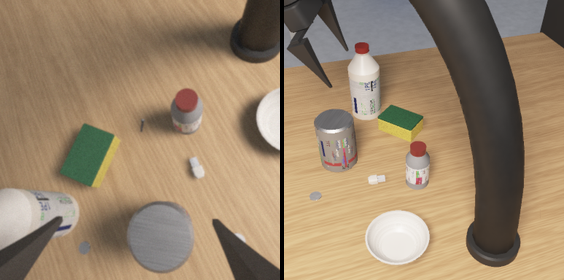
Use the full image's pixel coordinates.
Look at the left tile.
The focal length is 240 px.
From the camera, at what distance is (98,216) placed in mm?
382

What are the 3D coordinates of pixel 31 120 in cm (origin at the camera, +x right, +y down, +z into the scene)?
(-20.1, -3.6, 45.2)

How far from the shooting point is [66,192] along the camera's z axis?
1.321 feet

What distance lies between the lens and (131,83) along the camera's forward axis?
43.2cm

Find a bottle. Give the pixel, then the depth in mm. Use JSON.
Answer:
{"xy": [19, 216], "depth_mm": 266}

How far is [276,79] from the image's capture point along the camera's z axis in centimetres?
38.1

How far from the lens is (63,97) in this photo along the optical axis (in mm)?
452

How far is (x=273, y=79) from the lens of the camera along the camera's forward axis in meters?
0.38

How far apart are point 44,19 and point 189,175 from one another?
0.44 m

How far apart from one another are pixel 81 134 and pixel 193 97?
18.7 centimetres

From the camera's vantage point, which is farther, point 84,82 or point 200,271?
point 84,82

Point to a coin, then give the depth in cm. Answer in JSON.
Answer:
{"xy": [84, 248], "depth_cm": 37.2}

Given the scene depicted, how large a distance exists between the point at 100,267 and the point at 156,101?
28.2cm

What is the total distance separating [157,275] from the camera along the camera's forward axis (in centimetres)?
34.3

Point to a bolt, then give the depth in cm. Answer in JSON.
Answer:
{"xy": [141, 125], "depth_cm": 40.2}

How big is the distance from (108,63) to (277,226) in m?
0.39

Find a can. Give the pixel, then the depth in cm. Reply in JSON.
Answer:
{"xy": [160, 236], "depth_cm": 25.3}

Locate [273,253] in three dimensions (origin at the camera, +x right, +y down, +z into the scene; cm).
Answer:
(18.7, 15.9, 32.0)

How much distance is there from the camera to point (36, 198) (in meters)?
0.30

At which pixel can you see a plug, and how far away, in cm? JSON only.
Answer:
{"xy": [197, 168], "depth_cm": 35.7}

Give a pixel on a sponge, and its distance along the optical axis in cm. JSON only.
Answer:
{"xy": [90, 156], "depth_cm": 36.9}
